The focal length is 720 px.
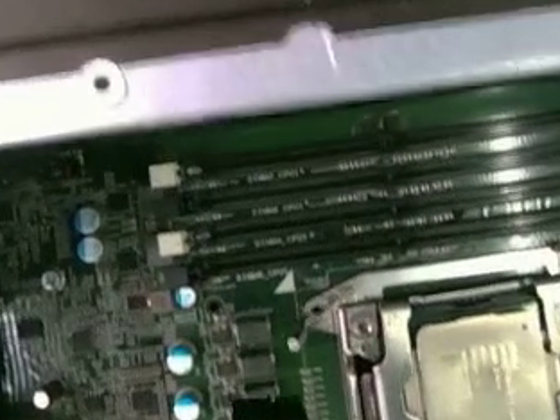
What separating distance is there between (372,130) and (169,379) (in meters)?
0.101

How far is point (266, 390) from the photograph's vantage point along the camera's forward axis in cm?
22.5

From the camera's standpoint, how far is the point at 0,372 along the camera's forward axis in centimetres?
22.1

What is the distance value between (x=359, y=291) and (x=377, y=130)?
51 mm

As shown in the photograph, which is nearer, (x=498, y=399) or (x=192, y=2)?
(x=192, y=2)

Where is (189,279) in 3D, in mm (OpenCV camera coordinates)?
(-28, 21, 223)

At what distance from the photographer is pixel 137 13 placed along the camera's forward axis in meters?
0.074

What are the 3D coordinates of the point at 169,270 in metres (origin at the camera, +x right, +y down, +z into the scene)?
(-0.034, 0.018, 0.220)

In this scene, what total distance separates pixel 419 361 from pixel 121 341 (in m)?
0.092

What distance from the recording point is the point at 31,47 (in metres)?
0.074

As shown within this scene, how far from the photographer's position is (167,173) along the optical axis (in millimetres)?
207

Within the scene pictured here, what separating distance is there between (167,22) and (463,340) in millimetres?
175

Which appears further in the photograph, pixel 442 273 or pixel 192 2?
pixel 442 273

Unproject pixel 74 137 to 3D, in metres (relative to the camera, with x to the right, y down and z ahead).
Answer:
(-0.023, -0.008, 0.077)

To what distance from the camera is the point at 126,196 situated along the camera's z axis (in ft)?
0.731

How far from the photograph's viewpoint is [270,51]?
0.249 ft

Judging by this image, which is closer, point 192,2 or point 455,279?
point 192,2

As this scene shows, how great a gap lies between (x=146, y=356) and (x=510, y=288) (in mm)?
116

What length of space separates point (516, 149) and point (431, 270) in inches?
1.83

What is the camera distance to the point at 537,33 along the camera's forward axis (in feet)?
0.255

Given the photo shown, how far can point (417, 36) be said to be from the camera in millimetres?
77
